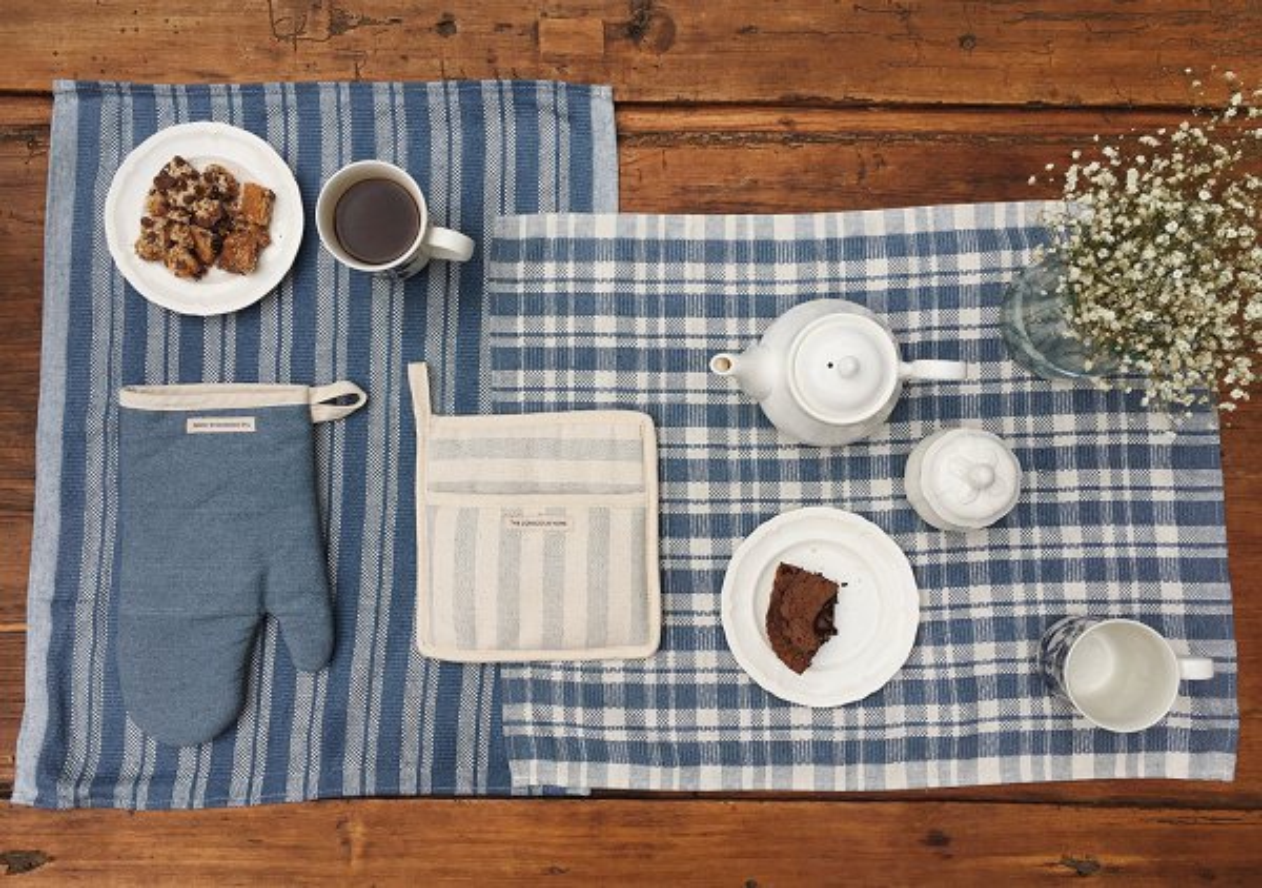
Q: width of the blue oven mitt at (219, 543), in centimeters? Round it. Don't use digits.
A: nineteen centimetres
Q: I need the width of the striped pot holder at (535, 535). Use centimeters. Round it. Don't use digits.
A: twenty-five centimetres
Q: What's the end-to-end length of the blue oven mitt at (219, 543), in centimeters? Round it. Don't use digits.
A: thirty-three centimetres
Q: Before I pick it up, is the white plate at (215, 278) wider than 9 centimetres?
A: yep
